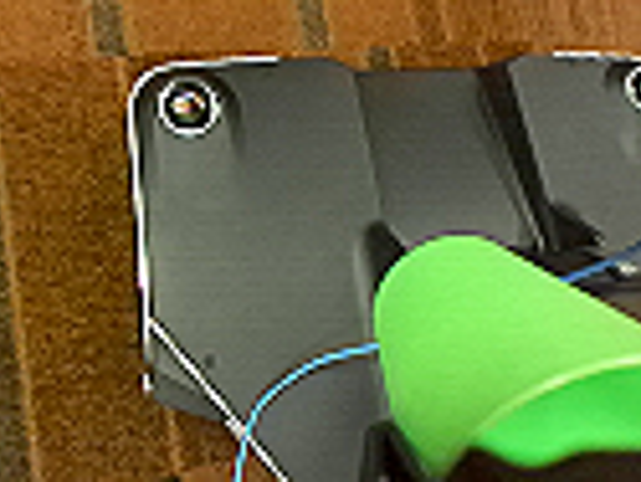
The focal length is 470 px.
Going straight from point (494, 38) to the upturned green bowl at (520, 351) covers 89.9 cm.
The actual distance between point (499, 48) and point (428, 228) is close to 55.3 cm.
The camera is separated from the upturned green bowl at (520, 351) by 10.8 cm.
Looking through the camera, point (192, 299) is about 39.4 cm away.
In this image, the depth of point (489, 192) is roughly 51.9 cm.
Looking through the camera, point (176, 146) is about 42.2 cm away.
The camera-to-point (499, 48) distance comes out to 86.2 cm.
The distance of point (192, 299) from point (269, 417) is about 11.7 cm.
